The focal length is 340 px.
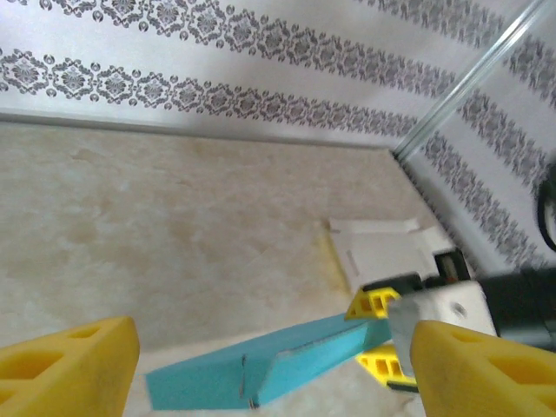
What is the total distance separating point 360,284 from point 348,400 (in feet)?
0.641

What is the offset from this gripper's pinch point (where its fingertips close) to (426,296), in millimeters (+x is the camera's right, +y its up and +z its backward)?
(80, -10, -83)

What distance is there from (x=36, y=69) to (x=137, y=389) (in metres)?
0.462

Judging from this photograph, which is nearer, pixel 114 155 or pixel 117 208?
pixel 117 208

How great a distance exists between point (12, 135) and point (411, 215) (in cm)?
77.9

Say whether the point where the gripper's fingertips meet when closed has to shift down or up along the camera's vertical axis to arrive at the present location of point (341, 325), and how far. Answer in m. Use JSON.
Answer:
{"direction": "down", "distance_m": 0.052}

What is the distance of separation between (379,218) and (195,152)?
408 mm

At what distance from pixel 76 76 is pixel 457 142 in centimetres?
83.8

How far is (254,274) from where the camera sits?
523 mm

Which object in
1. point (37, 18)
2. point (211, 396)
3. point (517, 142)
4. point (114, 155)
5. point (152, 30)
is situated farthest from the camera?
point (517, 142)

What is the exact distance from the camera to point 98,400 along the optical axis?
0.247ft

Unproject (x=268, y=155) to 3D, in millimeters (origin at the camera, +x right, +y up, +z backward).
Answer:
(-7, 115, -714)

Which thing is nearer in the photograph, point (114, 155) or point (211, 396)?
point (211, 396)

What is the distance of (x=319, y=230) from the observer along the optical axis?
0.639m

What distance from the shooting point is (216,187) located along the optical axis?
23.66 inches

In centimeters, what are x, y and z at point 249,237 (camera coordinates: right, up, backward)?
(-3.7, -4.3, -56.3)

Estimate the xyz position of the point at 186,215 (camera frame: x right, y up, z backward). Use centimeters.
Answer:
(-13.5, -0.7, -53.8)

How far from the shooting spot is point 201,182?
594 millimetres

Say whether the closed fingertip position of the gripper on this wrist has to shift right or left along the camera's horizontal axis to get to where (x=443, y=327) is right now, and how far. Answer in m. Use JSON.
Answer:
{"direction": "right", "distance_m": 0.042}

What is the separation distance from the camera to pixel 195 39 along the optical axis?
21.10 inches

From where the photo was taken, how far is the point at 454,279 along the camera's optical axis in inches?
9.02

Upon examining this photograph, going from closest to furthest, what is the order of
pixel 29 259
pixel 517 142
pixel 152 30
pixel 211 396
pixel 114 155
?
pixel 211 396 → pixel 29 259 → pixel 152 30 → pixel 114 155 → pixel 517 142

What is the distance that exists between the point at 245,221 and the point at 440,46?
56.6 centimetres

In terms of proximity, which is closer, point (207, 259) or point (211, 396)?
point (211, 396)

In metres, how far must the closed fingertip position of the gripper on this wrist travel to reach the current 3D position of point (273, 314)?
0.415

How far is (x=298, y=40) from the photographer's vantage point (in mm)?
600

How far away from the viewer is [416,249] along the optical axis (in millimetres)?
724
